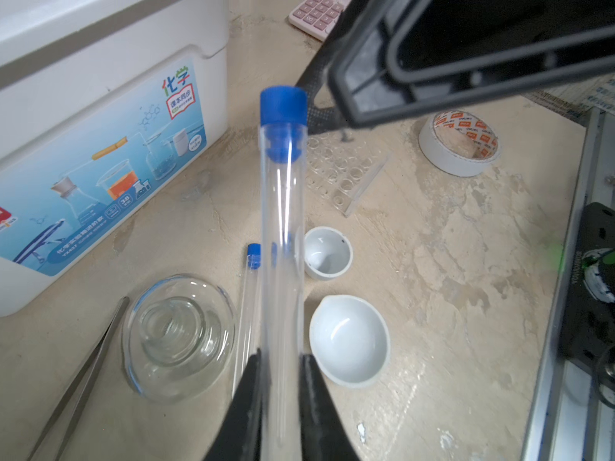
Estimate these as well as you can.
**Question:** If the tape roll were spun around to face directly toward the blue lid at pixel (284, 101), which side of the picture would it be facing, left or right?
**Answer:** left

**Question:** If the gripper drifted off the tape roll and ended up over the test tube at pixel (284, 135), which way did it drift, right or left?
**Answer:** left

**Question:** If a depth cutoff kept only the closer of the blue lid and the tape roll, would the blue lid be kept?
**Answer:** yes

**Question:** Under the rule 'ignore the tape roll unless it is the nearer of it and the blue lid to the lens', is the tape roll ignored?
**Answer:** yes

